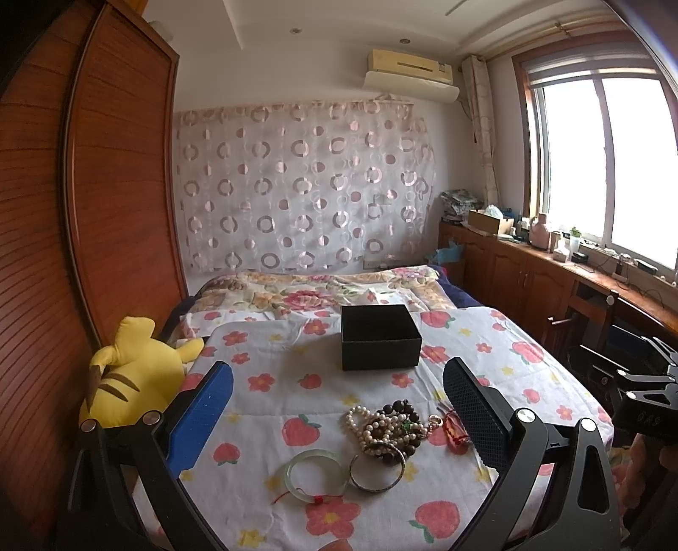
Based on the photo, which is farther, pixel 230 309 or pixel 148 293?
pixel 230 309

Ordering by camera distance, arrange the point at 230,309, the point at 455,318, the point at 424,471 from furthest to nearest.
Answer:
1. the point at 230,309
2. the point at 455,318
3. the point at 424,471

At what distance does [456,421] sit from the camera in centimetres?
29.0

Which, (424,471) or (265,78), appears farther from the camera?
(265,78)

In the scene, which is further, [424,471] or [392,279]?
[392,279]

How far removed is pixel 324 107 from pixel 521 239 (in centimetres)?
188.3

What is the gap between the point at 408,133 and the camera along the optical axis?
1.96 metres

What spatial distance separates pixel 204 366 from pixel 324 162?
1965mm

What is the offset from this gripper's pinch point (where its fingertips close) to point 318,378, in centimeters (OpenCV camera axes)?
(-3.1, 10.6, 26.1)

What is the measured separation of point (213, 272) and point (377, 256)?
1489 millimetres

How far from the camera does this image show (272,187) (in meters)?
1.99

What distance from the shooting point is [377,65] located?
1550 mm

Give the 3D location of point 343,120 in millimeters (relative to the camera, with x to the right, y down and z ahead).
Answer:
(42, -1400, 1855)

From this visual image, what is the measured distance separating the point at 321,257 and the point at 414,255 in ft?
2.85

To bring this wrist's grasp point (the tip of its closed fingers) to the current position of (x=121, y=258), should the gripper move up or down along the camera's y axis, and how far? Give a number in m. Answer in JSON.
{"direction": "up", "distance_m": 0.142}

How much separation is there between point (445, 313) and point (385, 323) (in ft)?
0.58

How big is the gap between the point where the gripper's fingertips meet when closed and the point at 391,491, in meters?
0.20

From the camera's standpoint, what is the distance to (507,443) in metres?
0.06

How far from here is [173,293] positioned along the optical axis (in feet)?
3.71

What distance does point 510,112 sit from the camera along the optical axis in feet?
4.78

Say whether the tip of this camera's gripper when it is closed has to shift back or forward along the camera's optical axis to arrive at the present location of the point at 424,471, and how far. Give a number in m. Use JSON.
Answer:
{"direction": "forward", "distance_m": 0.096}

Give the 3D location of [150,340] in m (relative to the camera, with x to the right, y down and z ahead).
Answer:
(-0.528, 0.147, 0.582)

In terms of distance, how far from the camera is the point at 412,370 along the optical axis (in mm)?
399

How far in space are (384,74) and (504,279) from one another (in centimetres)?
182.2

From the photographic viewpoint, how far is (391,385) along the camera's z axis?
0.37 m

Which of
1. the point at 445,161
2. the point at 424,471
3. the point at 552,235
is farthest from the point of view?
the point at 445,161

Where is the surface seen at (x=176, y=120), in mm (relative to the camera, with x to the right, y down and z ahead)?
(-1401, -1453, 1582)
